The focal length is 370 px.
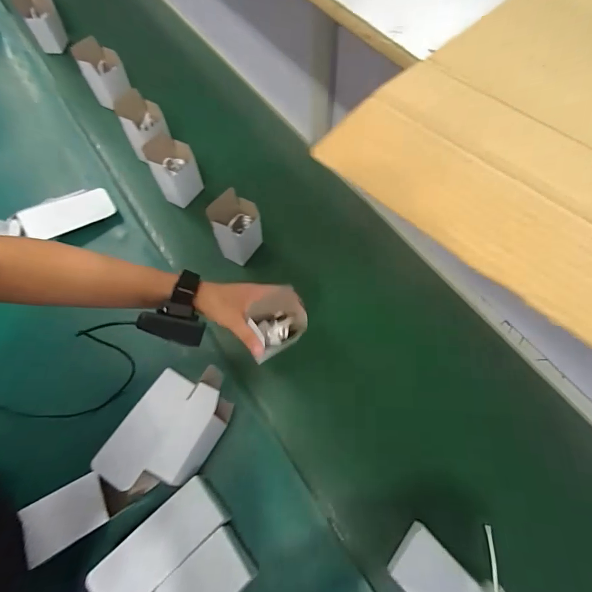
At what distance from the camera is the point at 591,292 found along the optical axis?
167mm

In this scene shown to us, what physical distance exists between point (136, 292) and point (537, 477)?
562mm

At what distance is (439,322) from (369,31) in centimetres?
43.6

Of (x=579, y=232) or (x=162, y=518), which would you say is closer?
(x=579, y=232)

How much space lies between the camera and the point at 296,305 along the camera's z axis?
46.4cm

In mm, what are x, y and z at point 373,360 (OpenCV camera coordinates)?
(128, 101, 595)

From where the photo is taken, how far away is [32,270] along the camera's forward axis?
1.306 ft

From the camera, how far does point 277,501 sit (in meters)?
0.525

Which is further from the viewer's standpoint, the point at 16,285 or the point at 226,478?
the point at 226,478

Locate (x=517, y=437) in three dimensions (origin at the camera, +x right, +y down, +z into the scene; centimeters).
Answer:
(31.5, 19.8, 51.4)

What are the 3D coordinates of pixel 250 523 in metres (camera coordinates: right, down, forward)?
(-0.054, 0.289, 0.515)

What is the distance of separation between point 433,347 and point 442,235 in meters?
0.426

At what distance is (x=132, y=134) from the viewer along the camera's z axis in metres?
0.740

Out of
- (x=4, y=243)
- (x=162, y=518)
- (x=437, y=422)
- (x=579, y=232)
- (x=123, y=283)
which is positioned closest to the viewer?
(x=579, y=232)

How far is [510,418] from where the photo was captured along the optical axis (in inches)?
20.66

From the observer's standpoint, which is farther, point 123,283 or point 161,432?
point 161,432

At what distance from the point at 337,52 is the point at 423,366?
938mm

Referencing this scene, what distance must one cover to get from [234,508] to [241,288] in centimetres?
29.1

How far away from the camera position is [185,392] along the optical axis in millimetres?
542

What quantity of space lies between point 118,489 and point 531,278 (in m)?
0.532

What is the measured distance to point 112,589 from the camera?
18.45 inches

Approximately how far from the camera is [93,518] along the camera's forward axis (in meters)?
0.496

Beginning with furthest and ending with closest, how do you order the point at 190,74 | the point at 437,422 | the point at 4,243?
the point at 190,74 > the point at 437,422 > the point at 4,243
